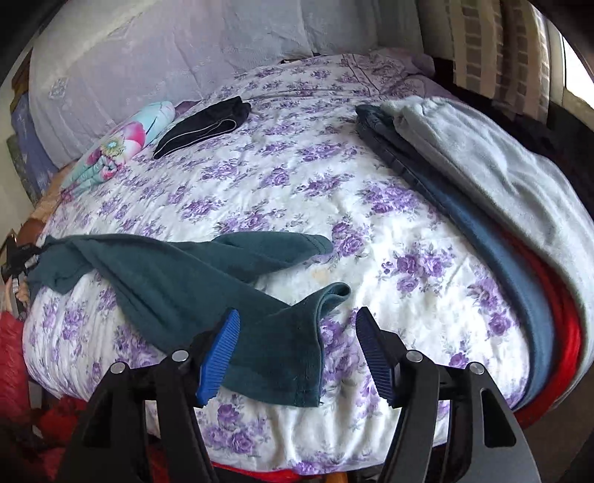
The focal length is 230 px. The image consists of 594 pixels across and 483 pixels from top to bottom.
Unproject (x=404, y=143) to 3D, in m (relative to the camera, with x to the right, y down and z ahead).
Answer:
(0.143, -0.147, 0.257)

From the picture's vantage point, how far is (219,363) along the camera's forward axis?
0.081 meters

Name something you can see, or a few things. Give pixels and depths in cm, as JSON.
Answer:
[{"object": "teal pants", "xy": [178, 275], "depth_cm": 18.9}]

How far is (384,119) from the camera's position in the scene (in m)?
0.286

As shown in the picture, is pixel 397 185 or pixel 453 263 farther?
pixel 397 185

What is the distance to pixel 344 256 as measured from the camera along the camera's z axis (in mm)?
184

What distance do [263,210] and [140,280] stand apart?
157 mm

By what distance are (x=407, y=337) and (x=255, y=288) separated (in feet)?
0.398

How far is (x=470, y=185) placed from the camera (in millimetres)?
175

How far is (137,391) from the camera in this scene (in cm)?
5.4

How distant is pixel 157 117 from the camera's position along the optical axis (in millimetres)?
622

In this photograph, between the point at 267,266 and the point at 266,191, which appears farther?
the point at 266,191

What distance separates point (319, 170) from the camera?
28.6 cm

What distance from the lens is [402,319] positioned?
5.48 inches

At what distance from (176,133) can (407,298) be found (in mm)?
658

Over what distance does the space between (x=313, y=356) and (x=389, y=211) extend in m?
0.154

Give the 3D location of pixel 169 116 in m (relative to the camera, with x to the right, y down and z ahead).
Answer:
(-0.516, -0.547, 0.690)
